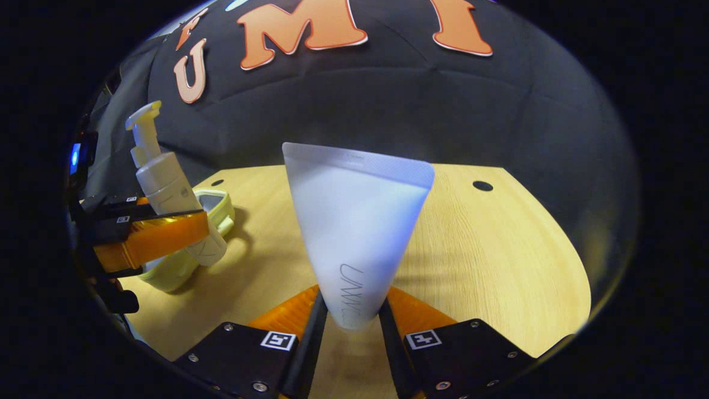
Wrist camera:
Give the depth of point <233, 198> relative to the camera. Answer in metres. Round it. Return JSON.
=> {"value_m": 0.45}
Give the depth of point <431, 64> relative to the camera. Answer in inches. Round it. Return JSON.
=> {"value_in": 12}
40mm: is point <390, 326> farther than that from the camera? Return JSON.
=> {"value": true}
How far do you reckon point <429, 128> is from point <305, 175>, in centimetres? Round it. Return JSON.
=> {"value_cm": 47}
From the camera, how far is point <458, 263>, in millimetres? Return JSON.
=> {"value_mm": 229}
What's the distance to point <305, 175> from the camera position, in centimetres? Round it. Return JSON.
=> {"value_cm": 6}
